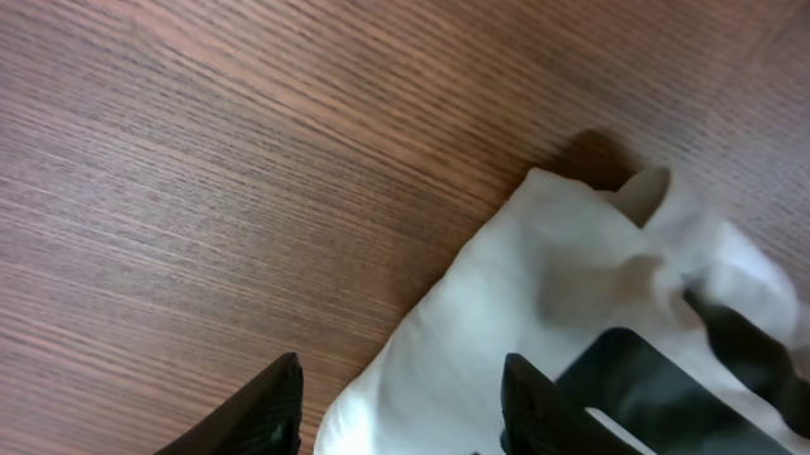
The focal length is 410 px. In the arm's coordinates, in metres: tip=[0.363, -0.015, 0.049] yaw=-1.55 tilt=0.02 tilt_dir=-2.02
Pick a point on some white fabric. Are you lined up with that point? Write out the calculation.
White fabric: at (572, 269)
Going straight down, the gripper lands at: (400, 245)
Offset right in the picture: about 0.049 m
Offset up in the picture: about 0.010 m (measured in the arm's xy plane; from this camera angle, the point appears below the landing spot)
Picture right, in the arm's axes = (cos(yaw), sin(yaw)) = (cos(-1.55), sin(-1.55)) = (0.021, -1.000)
Picture up, in the arm's axes = (-sin(yaw), cos(yaw)) = (1.000, 0.021)
Move = offset right * picture right + offset up * picture up = 0.049 * (0.021, -1.000) + 0.010 * (1.000, 0.021) = (0.011, -0.049) m
Goal = tip + move = (0.363, -0.015) + (0.011, -0.049) = (0.374, -0.064) m
Length of the move = sqrt(0.011^2 + (-0.049)^2) = 0.050 m
Lined up (within 0.02 m)? 0.050 >= 0.02, so no
